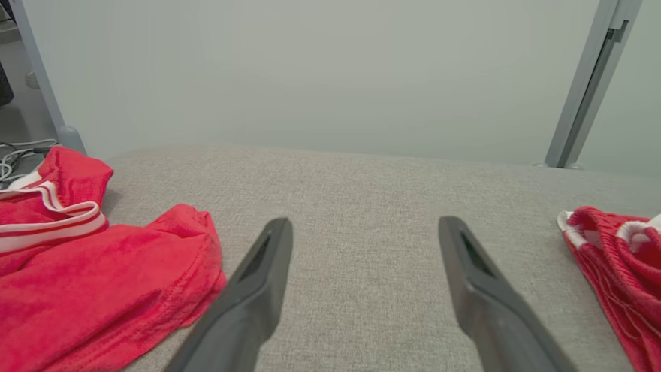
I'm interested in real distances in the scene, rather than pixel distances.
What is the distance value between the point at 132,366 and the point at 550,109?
70.5 centimetres

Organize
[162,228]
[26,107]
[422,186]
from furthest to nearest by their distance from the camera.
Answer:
[26,107]
[422,186]
[162,228]

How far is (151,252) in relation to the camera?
237mm

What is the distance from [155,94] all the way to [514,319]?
0.803 m

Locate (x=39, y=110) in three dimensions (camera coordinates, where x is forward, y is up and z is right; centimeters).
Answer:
(156.7, 29.4, -114.0)

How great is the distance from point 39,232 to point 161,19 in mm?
541

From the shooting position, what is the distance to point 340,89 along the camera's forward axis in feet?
2.245

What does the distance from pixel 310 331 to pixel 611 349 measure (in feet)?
0.563

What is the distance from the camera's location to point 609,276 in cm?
21.2

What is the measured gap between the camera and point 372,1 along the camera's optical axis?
1.973ft

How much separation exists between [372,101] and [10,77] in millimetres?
1821

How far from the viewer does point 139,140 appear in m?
0.811

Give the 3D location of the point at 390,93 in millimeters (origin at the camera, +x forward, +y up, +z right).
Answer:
(672, 168, 109)

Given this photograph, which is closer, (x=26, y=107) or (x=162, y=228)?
(x=162, y=228)

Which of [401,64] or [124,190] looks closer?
[124,190]

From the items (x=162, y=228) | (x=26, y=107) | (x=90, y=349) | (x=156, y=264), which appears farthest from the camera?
(x=26, y=107)

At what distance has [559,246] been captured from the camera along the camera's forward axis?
0.263 m

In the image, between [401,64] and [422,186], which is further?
[401,64]

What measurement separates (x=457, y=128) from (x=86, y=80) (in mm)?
716

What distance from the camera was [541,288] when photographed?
22.7 centimetres

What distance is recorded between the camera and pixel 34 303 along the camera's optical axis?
20.9 cm

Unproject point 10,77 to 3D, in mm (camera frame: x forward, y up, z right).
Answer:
(1723, 467, -1376)

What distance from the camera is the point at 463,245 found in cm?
8.9
